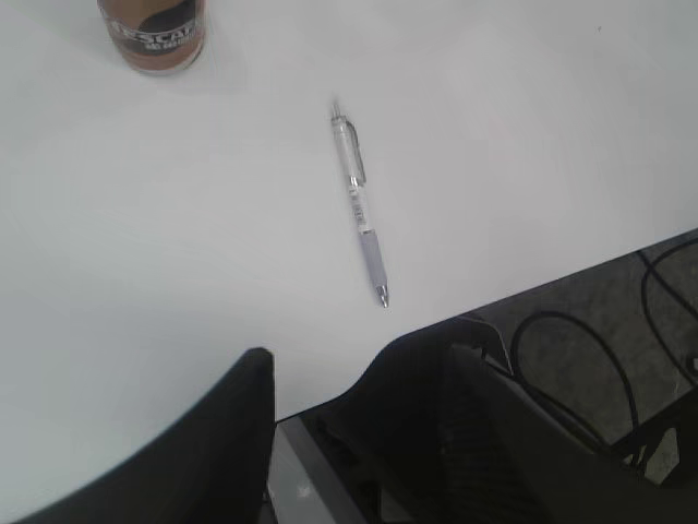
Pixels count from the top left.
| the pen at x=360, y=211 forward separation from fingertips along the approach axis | 25.7 centimetres |
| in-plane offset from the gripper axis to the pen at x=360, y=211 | right 0.3 centimetres, then down 4.0 centimetres |
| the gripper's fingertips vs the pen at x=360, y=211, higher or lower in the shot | lower |
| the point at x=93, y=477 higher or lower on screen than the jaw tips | lower |
